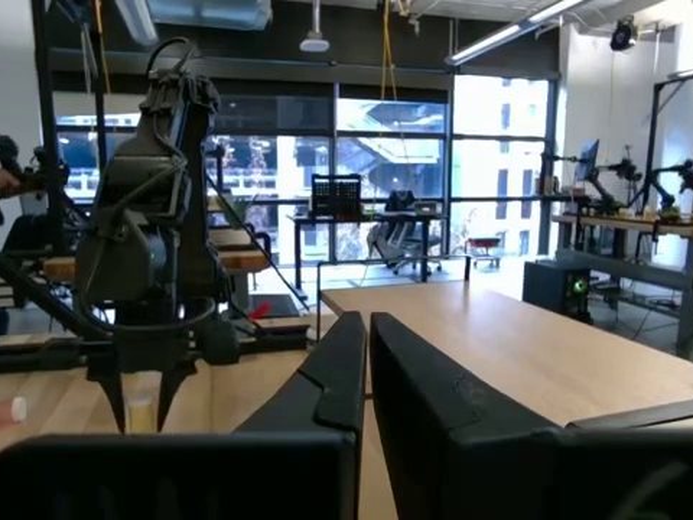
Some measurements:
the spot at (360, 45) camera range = 4.60 meters.
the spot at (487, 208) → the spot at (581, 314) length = 2.01 meters.
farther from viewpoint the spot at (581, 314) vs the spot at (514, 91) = The spot at (514, 91).
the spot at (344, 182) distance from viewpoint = 4.37 meters.
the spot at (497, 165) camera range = 5.12 meters.
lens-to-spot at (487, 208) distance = 5.17 meters.
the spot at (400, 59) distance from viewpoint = 4.71 meters.
